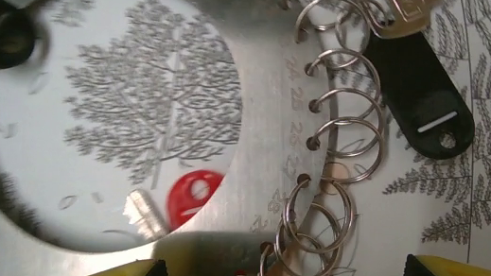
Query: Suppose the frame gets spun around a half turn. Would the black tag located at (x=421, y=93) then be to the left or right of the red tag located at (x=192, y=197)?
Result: left
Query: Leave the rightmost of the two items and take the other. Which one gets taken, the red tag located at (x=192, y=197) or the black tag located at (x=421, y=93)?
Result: the red tag
